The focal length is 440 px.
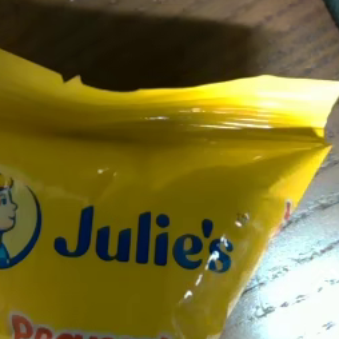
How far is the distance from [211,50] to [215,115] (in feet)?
0.05

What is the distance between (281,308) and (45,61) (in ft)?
0.24

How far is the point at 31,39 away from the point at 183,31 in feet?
0.10

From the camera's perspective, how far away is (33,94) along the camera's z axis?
0.07 metres

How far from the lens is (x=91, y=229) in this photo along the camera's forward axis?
63 millimetres

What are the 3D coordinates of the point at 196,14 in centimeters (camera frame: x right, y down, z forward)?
(0.5, -3.0, 8.6)

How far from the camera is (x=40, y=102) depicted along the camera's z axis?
0.241 ft

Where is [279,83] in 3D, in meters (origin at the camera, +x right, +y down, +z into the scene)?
(0.019, -0.015, 0.080)

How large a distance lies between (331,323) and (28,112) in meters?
0.08

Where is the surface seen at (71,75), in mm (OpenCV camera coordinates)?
(-20, -19, 86)

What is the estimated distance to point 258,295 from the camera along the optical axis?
0.10 m

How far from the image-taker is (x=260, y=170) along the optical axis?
73 mm

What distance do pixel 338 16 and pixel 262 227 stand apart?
45mm

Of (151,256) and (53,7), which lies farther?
(53,7)

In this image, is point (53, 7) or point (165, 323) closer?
point (165, 323)

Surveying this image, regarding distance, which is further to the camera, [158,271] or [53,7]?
[53,7]

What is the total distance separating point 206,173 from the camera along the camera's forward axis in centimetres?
7.0

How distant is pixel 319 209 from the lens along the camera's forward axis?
0.10 metres

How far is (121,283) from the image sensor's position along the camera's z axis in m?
0.06

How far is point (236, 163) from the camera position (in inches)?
2.85

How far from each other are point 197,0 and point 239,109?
24mm
